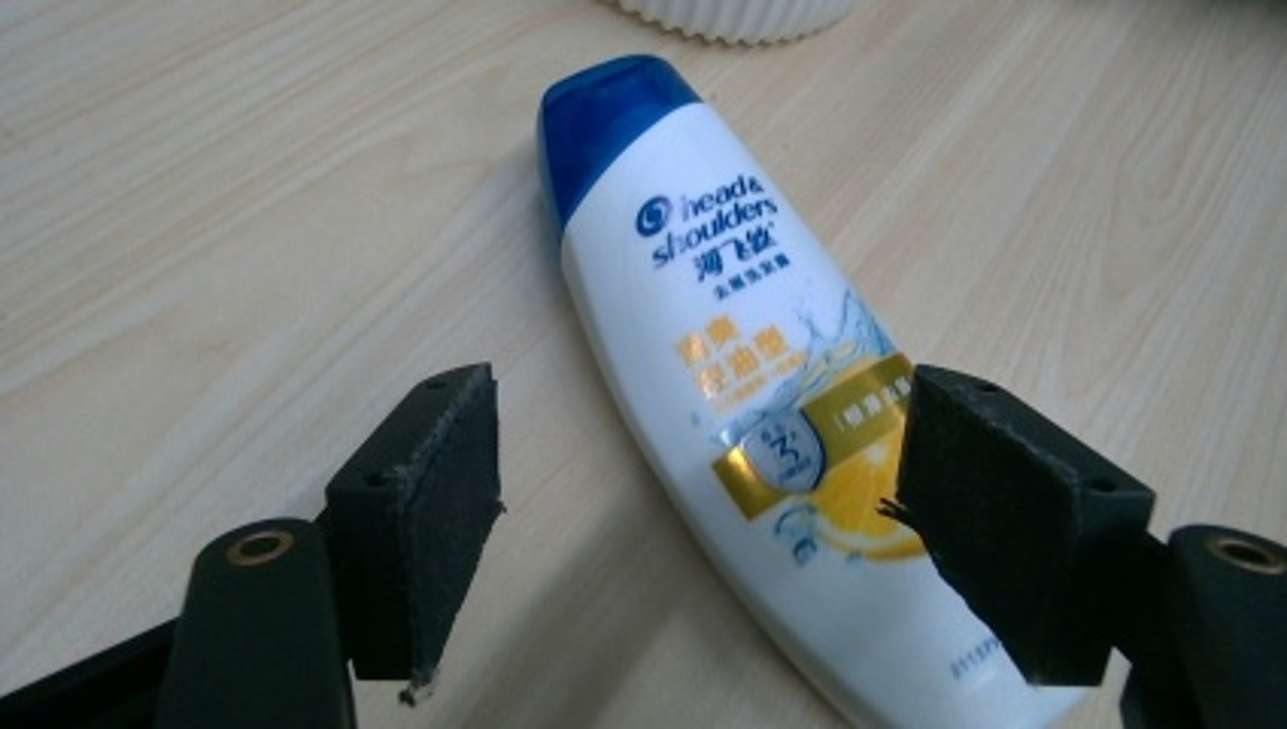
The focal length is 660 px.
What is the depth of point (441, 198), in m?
0.177
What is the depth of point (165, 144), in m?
0.171
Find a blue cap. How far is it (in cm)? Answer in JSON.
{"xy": [602, 107], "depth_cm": 15.5}
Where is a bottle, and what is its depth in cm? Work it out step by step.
Pixel: (754, 362)
Opposite edges: (667, 484), (893, 348)
Apparent size = √((893 - 667)² + (484 - 348)²) = 264 px
Actual size ≈ 5.5 cm
Distance from the camera = focal length · actual size / apparent size = 660 · 5.5 / 264 = 13.8 cm
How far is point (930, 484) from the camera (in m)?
0.091
